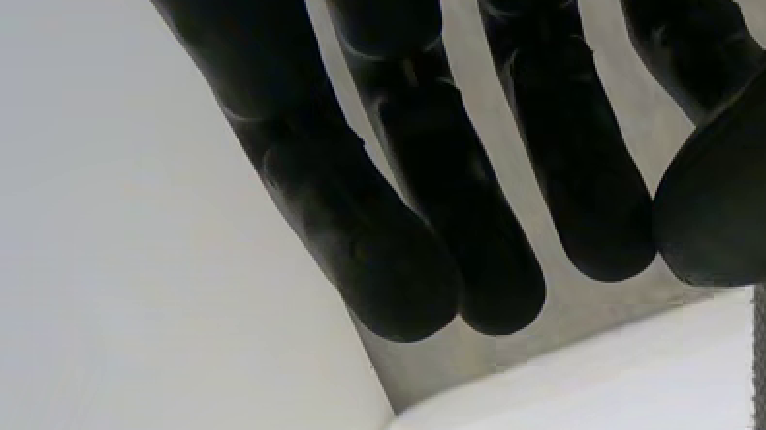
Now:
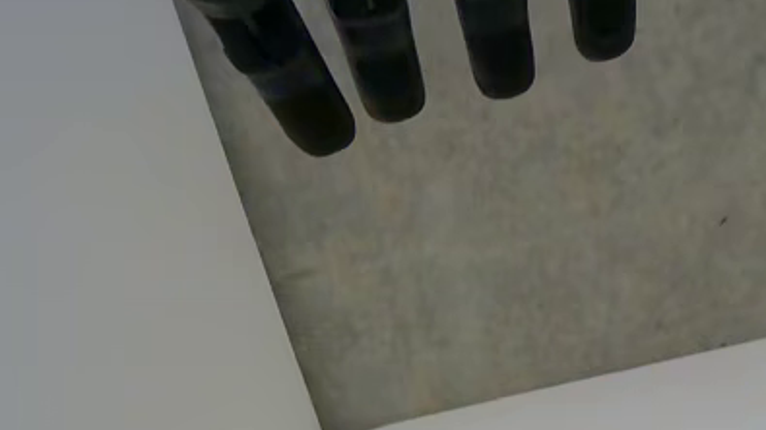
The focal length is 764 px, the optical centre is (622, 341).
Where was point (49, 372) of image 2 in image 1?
out of view
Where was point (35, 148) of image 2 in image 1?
[40, 273]
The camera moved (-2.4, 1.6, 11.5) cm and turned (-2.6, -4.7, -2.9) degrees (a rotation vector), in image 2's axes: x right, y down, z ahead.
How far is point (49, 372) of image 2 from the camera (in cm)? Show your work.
Match in image 1: out of view, so can't triangulate
Depth ≈ 36.0 cm
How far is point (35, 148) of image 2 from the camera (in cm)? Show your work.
Match in image 1: (40, 273)
Lens distortion: small
Without the rotation = (40, 273) rotated by (2.6, 4.7, 2.9) degrees = (135, 216)
Shift in x = 135 - 35 = 100 px
Pixels from centre = 135 - 622 = -487 px
Depth = (focal length · move right - pixels from centre · move ahead) / shift = (764 · (-2.4) - (-487) · 11.5) / 100 = (-1833.6 - (-5600.5)) / 100 = 3766.9 / 100 = 37.7 cm
